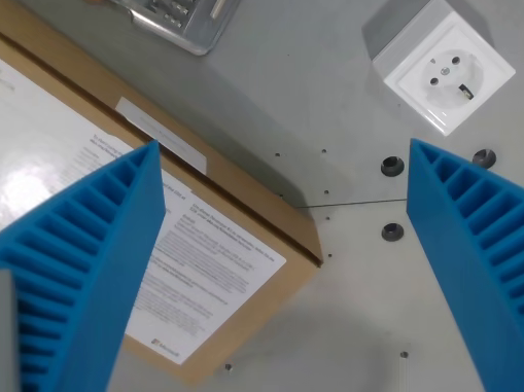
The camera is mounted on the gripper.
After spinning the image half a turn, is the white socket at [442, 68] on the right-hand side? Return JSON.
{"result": "no"}
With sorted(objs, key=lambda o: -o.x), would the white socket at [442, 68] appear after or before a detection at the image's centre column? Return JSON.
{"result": "before"}
